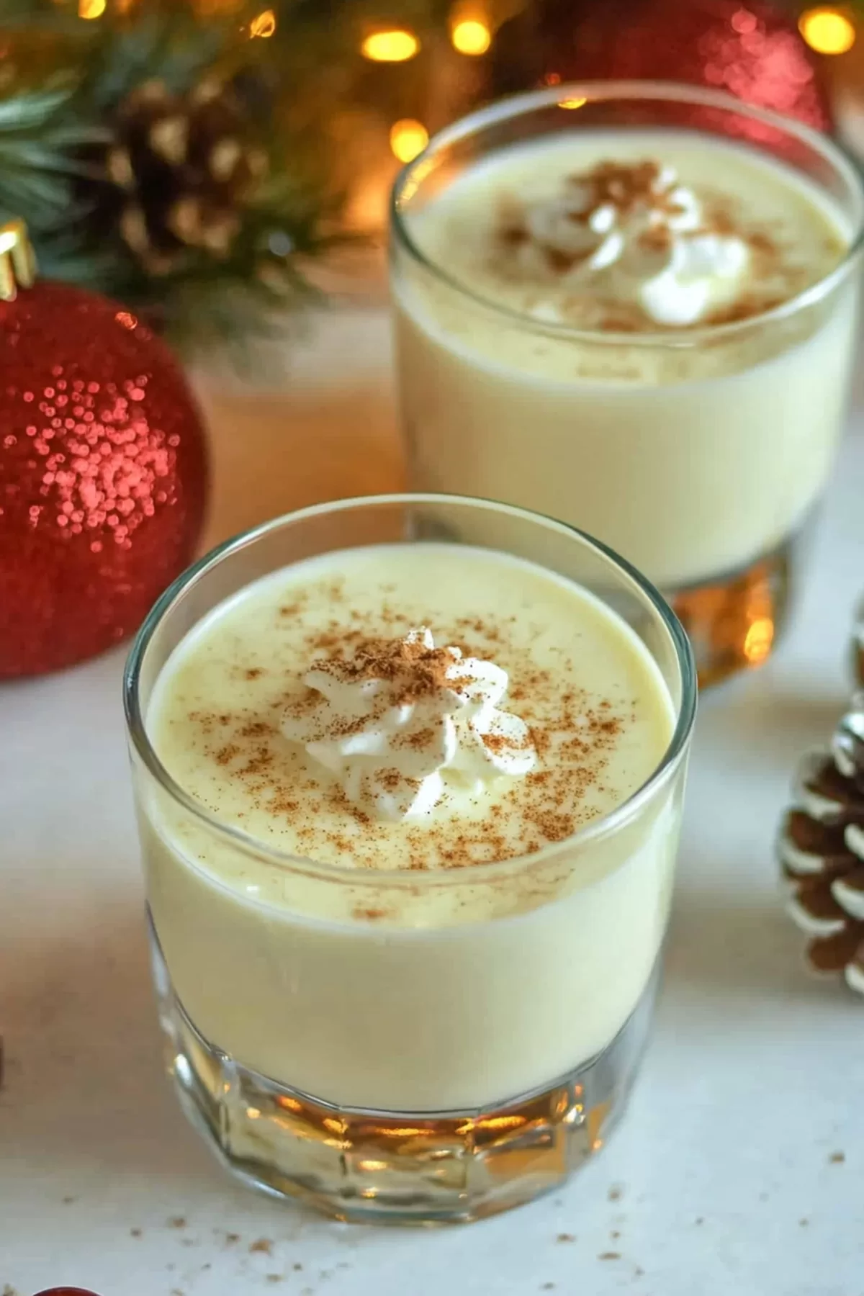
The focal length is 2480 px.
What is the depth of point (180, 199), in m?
0.52
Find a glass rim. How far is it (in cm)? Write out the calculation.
Position in the image: (403, 876)
Edge pixels: (123, 698), (695, 709)
Apparent size = sqrt((695 - 123)**2 + (709 - 698)**2) = 572 px
Physical size ~ 8.3 cm
Distance = focal length * physical size / apparent size = 2480 * 8.3 / 572 = 36.0 cm
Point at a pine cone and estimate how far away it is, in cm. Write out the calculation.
Position in the image: (180, 173)
Edge pixels: (160, 273), (201, 82)
Apparent size = sqrt((201 - 160)**2 + (273 - 82)**2) = 195 px
Physical size ~ 4.1 cm
Distance = focal length * physical size / apparent size = 2480 * 4.1 / 195 = 52.1 cm
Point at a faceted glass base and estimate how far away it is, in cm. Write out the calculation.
Position in the image: (397, 1140)
Edge pixels: (186, 1112), (603, 1143)
Apparent size = sqrt((603 - 186)**2 + (1143 - 1112)**2) = 418 px
Physical size ~ 6.6 cm
Distance = focal length * physical size / apparent size = 2480 * 6.6 / 418 = 39.2 cm
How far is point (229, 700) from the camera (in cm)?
38.7
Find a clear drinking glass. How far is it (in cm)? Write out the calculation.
Position in the image: (415, 967)
Edge pixels: (399, 1216), (420, 495)
Apparent size = sqrt((420 - 399)**2 + (1216 - 495)**2) = 721 px
Physical size ~ 10.7 cm
Distance = focal length * physical size / apparent size = 2480 * 10.7 / 721 = 36.8 cm
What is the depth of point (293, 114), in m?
0.57
